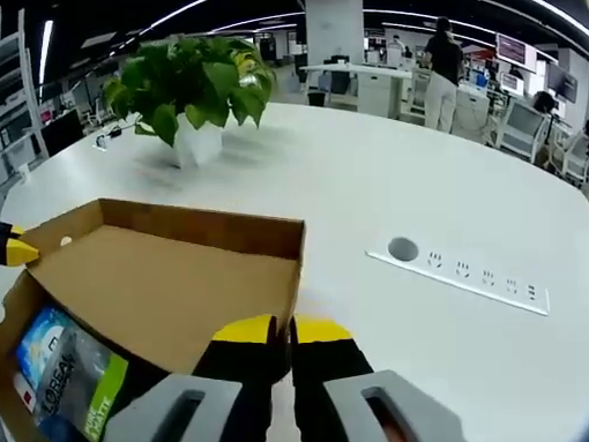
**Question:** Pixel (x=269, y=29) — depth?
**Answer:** Somewhere near 4.4m.

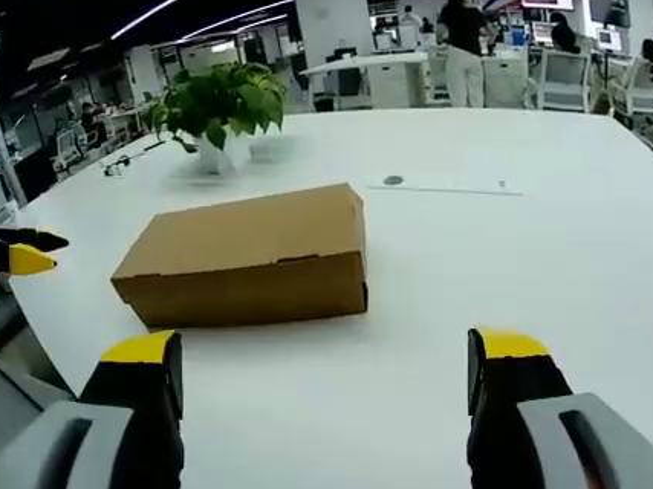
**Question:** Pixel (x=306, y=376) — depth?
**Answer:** Somewhere near 0.3m.

